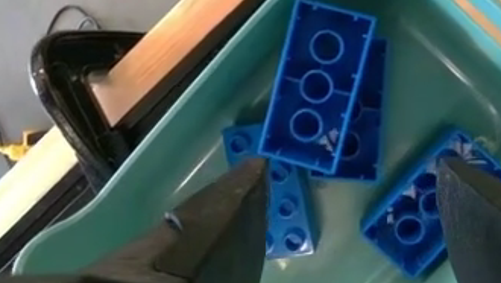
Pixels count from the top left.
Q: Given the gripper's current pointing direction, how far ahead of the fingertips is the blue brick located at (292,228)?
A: Roughly 3.8 in.
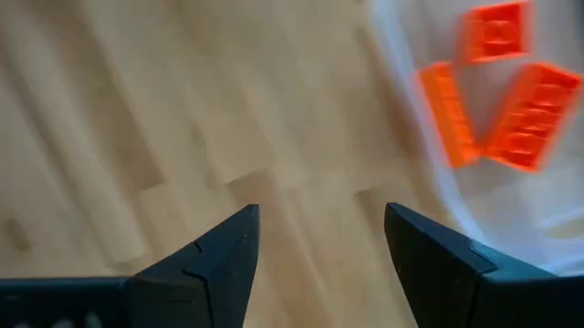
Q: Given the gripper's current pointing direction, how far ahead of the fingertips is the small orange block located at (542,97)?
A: Roughly 3.7 in.
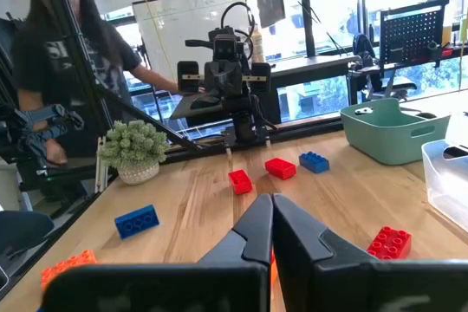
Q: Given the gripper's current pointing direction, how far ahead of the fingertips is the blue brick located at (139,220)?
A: Roughly 11.7 in.
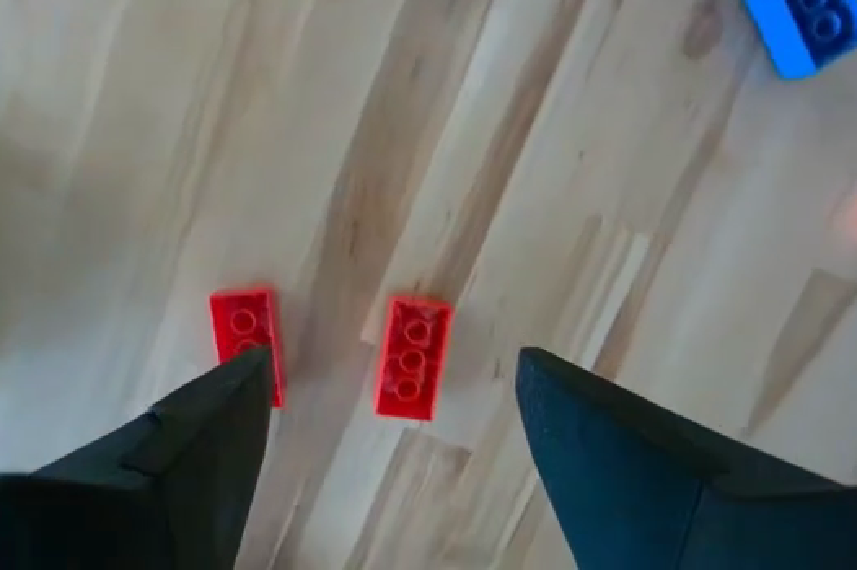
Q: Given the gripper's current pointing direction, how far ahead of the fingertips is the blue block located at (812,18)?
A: Roughly 7.5 in.
